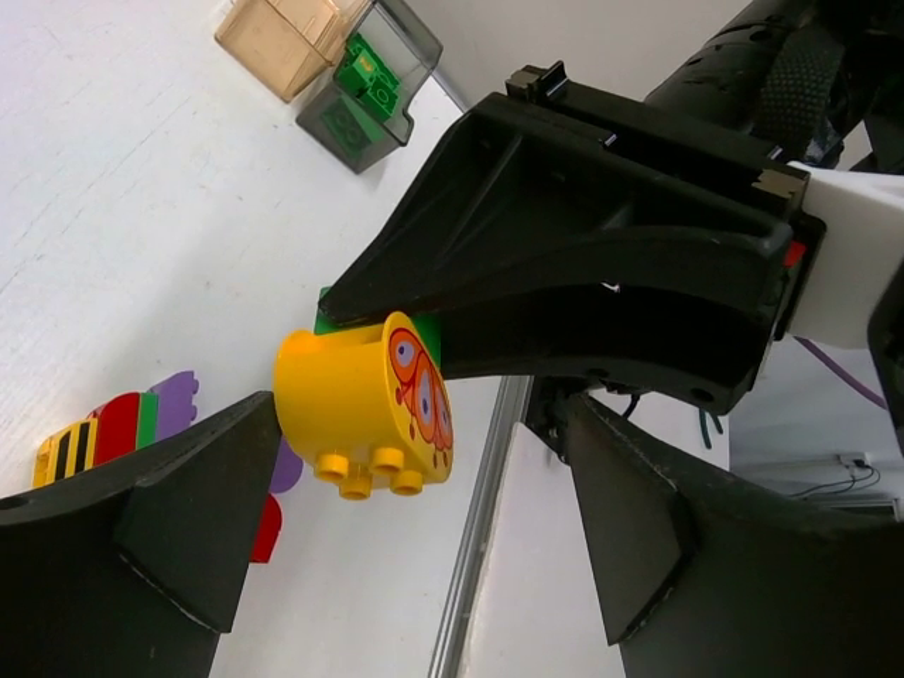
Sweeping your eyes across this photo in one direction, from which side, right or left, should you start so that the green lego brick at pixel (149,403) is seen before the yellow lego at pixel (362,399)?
left
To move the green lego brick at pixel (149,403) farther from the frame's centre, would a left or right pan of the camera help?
right
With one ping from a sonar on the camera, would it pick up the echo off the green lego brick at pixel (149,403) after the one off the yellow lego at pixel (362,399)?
yes
